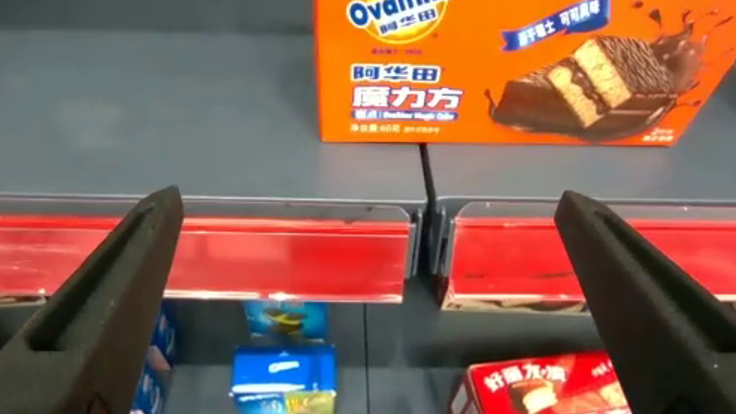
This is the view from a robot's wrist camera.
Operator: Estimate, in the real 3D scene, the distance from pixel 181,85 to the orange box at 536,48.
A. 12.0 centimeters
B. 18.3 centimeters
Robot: B
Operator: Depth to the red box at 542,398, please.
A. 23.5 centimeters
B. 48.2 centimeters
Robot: B
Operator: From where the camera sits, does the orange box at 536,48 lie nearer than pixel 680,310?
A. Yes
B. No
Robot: B
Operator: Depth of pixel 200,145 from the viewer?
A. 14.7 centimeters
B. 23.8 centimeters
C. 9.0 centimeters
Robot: B
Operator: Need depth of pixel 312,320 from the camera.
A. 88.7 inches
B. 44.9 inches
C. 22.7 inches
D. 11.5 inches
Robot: C
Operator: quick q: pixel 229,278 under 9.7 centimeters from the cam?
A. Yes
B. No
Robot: B
